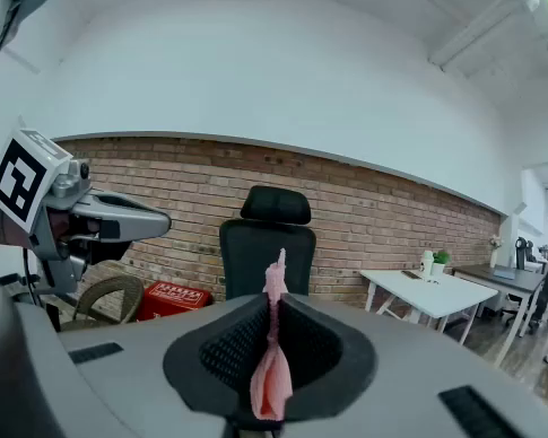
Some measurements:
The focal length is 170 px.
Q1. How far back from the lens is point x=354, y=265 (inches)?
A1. Roughly 46.5 in.

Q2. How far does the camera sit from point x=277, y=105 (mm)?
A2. Close to 941 mm.

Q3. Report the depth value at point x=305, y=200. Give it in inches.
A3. About 38.0 in from the camera.

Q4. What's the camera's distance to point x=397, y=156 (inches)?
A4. That's 40.5 in.

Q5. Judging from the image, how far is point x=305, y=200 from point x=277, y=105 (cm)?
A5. Just about 62.7 cm.

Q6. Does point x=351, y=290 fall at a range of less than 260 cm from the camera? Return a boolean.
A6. True

